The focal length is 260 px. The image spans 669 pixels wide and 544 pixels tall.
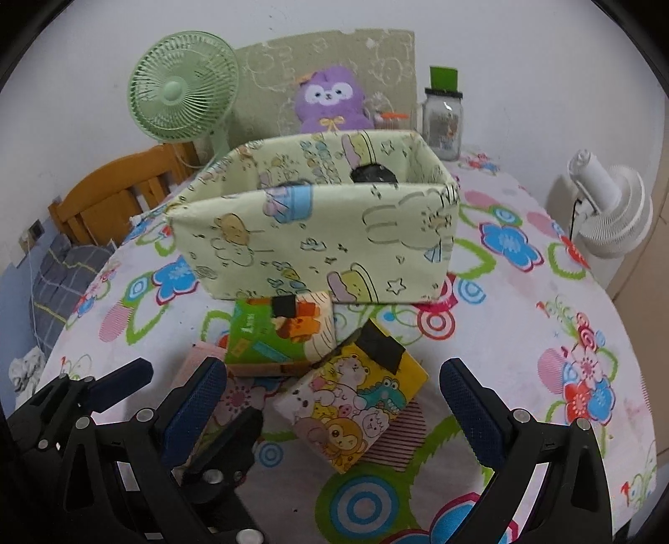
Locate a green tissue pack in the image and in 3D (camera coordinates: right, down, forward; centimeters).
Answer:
(280, 334), at (-3.2, 3.0, 15.7)

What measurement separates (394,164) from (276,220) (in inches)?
6.67

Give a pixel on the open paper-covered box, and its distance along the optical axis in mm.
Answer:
(317, 242), 155 mm

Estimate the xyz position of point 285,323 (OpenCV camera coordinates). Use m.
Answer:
(-0.030, 0.023, 0.163)

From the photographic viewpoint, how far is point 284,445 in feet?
0.43

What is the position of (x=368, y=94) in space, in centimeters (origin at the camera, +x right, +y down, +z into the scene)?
(7.8, -42.2, 44.7)

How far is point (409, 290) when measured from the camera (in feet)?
0.58

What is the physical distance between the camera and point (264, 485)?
0.11 m

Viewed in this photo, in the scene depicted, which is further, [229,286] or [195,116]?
[195,116]

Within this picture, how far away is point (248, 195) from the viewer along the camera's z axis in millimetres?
136

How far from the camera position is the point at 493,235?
0.803ft

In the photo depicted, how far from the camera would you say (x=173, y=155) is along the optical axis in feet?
1.68

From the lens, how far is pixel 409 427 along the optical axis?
132 millimetres

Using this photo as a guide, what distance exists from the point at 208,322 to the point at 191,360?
0.136 feet

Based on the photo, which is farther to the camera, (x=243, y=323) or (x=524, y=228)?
(x=524, y=228)

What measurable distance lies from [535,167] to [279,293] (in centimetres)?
74.6

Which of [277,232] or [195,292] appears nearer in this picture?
[277,232]

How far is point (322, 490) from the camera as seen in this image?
111 mm

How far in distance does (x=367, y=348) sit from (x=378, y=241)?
0.06m

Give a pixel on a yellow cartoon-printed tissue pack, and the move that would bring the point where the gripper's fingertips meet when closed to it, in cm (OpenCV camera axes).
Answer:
[355,406], offset (1.0, 2.3, -1.2)
